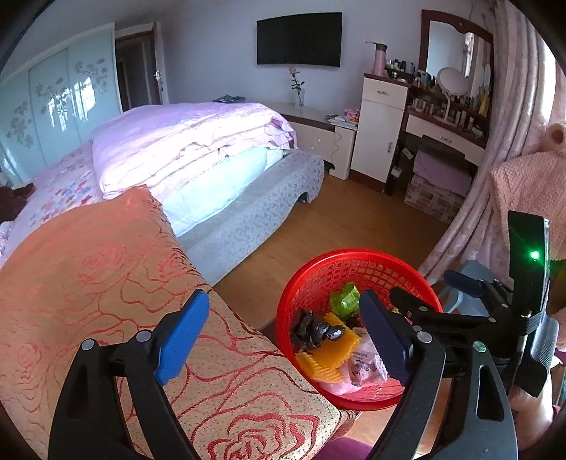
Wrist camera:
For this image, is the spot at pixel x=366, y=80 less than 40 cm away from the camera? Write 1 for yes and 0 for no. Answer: 0
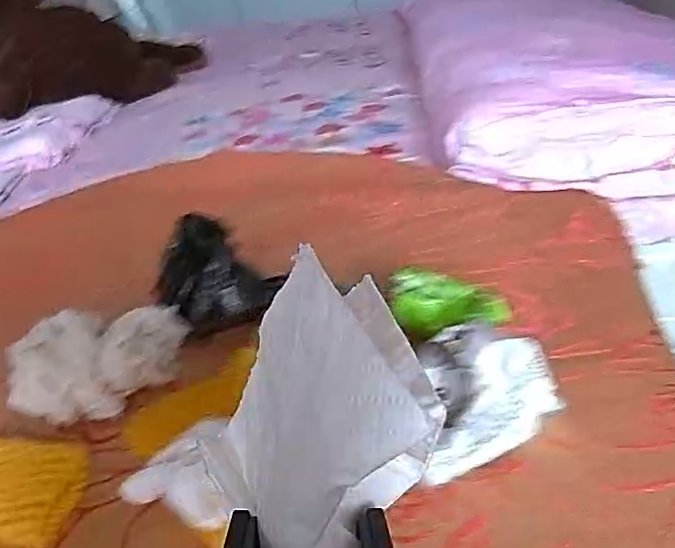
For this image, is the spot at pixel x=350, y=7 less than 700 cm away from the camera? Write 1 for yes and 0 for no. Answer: 1
